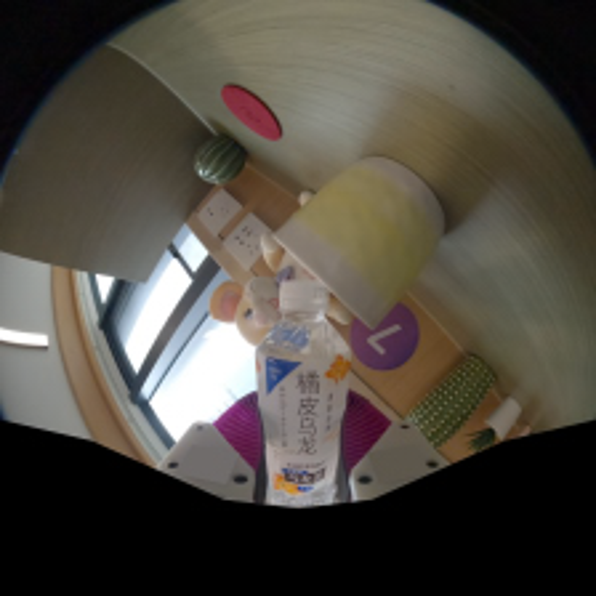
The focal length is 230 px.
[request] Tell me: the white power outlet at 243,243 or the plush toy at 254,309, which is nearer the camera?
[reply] the plush toy
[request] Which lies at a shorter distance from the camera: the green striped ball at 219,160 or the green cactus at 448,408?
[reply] the green cactus
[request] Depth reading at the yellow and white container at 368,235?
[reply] 11.2 centimeters
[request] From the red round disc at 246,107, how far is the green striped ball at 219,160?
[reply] 18.9 centimeters
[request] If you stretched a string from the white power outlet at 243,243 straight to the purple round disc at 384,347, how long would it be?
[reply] 32.2 centimeters
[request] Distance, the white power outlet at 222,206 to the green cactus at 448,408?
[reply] 56.4 centimeters
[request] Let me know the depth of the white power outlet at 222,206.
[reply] 46.4 centimeters
